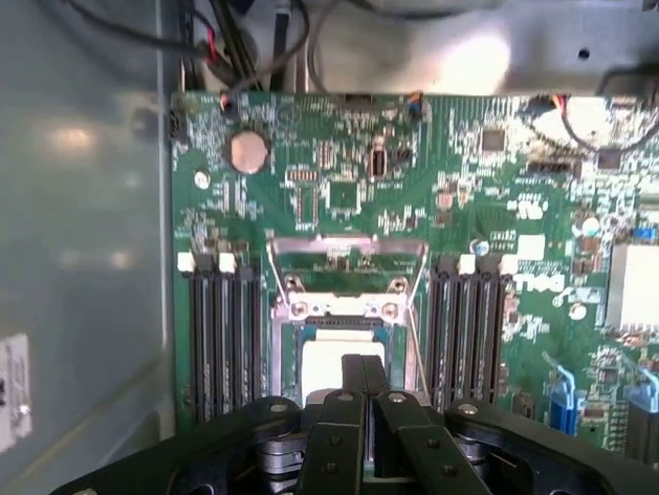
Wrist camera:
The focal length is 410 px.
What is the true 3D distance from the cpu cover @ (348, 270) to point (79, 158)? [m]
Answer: about 0.128 m
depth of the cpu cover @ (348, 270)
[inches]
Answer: about 8.4 in
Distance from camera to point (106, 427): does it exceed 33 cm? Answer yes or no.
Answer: no
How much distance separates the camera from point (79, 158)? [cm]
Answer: about 14.0 cm
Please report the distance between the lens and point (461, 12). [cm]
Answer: about 21.1 cm
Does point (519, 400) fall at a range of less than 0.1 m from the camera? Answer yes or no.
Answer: no
